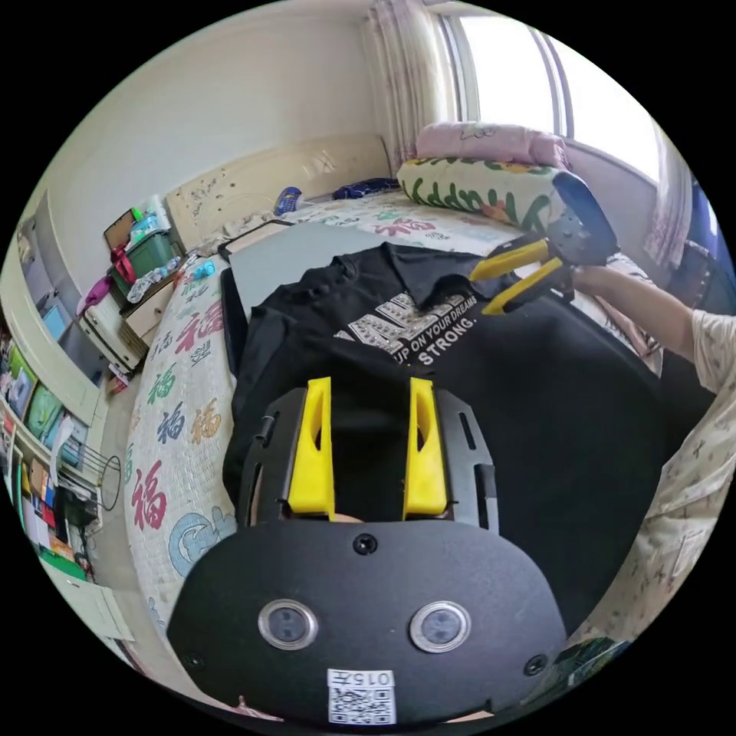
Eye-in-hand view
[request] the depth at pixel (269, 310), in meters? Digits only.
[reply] 0.534
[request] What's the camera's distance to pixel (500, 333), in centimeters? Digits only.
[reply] 40.1
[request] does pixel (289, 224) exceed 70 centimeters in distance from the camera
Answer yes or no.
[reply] Yes.
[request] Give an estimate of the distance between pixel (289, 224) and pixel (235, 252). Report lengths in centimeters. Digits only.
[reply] 50.3
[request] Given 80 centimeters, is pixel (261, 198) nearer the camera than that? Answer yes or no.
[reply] No.
